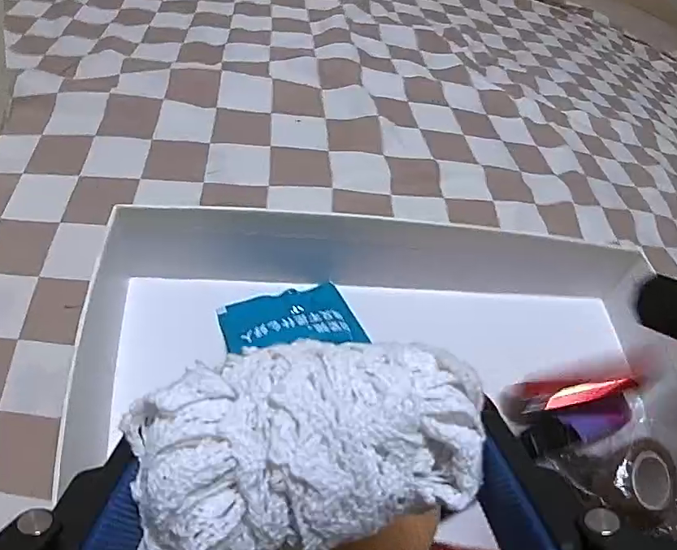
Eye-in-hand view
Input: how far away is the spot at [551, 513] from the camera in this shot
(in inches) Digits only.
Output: 2.9
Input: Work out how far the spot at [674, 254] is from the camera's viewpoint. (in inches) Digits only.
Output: 14.9
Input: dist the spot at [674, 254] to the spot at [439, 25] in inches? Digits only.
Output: 15.0
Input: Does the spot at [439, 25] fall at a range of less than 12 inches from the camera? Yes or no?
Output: no
